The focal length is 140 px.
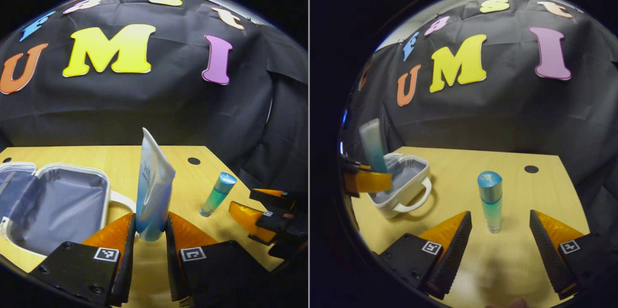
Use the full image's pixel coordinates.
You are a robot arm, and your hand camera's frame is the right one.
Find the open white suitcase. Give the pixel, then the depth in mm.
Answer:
(409, 188), 389 mm

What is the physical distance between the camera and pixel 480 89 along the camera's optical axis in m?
0.587

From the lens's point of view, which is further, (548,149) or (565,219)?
(548,149)

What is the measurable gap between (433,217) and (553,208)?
32.9cm

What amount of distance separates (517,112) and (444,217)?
1.775ft

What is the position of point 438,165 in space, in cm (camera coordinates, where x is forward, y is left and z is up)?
(63.1, 11.9, -5.9)

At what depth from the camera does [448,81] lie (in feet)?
2.086

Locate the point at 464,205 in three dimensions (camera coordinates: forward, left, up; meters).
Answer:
(0.378, 0.003, -0.163)

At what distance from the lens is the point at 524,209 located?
0.315 metres

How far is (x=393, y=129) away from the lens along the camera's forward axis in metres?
0.859

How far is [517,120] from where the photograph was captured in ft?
1.907

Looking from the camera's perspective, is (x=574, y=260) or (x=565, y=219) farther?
(x=565, y=219)

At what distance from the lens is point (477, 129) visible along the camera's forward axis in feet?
2.241

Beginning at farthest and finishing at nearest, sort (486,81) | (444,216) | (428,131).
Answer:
(428,131) → (486,81) → (444,216)

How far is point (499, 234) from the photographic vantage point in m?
0.261

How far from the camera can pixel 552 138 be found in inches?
21.35

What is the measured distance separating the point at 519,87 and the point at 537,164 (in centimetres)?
38.4

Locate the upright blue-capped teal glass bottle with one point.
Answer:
(490, 200)

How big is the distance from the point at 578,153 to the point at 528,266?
0.613 metres
